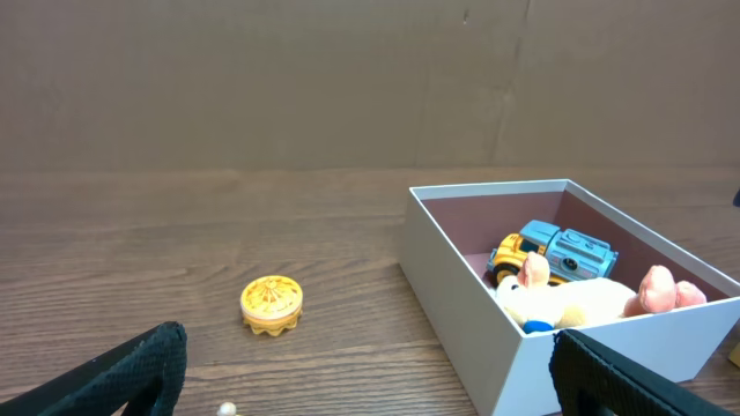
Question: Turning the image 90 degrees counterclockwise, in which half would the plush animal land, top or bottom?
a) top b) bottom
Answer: a

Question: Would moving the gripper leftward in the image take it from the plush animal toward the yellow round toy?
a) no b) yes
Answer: b

